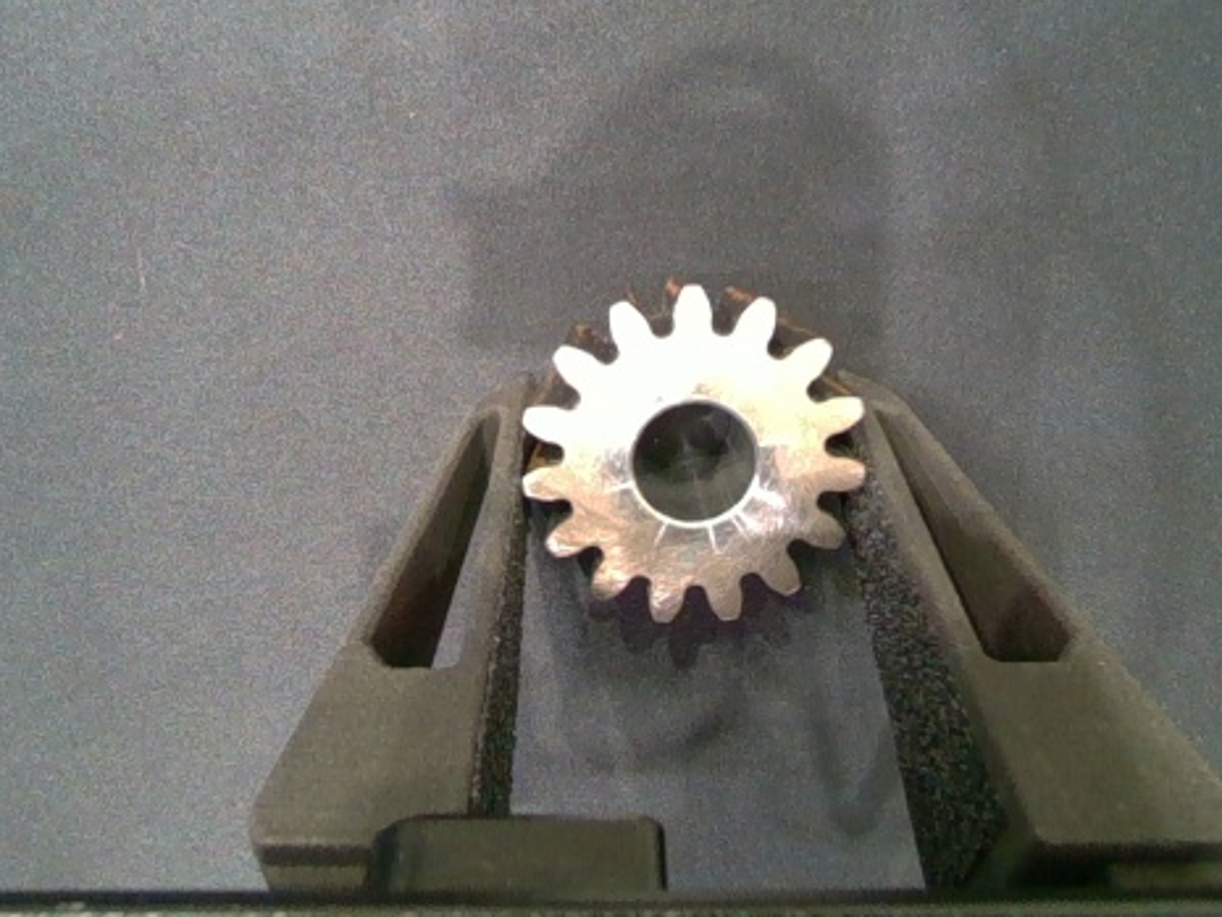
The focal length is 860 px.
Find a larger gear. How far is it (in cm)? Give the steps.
Location: (731, 400)
Edge pixels: (693, 287), (693, 584)
Size in the image = 584 - 287 = 297 px
Physical size ~ 3.7 cm
Distance = focal length * physical size / size in the image = 860 * 3.7 / 297 = 10.7 cm
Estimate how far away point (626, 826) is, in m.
0.061
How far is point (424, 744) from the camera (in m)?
0.069
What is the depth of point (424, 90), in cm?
11.7
